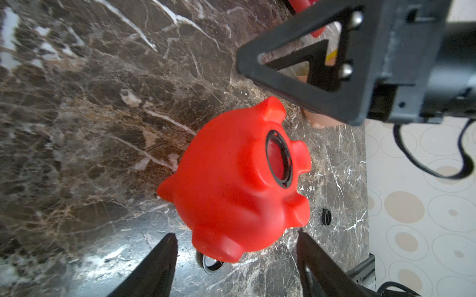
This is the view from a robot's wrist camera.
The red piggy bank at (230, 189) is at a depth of 9.9 centimeters.
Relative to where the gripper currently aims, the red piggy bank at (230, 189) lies 0.3 centimeters to the left and 2.3 centimeters up.
